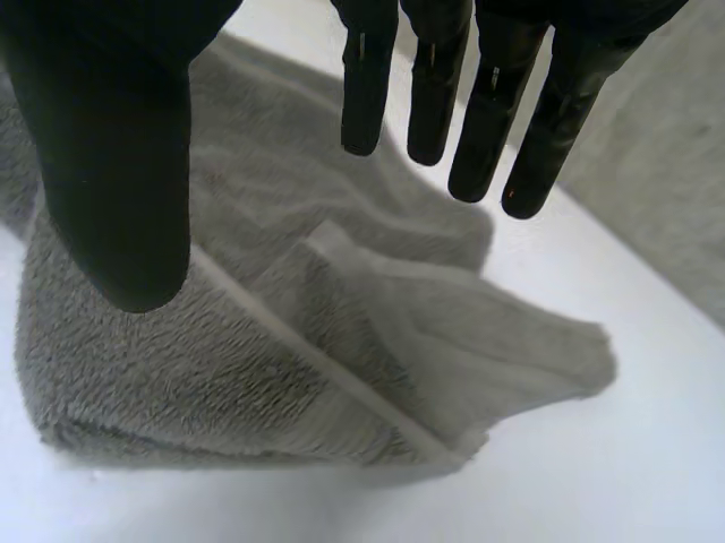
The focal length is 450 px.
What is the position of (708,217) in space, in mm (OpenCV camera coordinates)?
(406, -58, 512)

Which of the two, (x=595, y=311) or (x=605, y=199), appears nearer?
(x=595, y=311)

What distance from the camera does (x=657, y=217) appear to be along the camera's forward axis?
55.0 cm

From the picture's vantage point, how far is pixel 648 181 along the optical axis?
21.71 inches

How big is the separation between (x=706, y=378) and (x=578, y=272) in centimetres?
14.8

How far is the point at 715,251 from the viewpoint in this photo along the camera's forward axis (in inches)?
20.15

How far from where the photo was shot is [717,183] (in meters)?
0.50

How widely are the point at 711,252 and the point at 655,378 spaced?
0.24 meters

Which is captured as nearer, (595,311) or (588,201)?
(595,311)

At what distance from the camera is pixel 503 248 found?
42.2cm

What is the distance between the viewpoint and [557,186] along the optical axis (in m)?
0.64

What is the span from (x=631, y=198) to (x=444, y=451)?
1.592 ft

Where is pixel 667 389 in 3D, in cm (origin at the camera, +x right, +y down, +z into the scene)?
(26.0, 10.3, 37.1)

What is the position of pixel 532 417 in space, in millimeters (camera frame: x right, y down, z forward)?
(111, 96, 282)

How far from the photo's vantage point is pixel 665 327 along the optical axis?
45.5cm

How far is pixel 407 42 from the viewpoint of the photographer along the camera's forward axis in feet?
2.60

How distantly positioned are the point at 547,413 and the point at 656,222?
1.285 ft

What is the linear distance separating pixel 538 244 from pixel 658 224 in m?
0.21

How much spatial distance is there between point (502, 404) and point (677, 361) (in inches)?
9.89

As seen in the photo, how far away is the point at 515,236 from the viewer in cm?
45.2

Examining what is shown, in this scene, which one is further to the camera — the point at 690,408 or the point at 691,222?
the point at 691,222
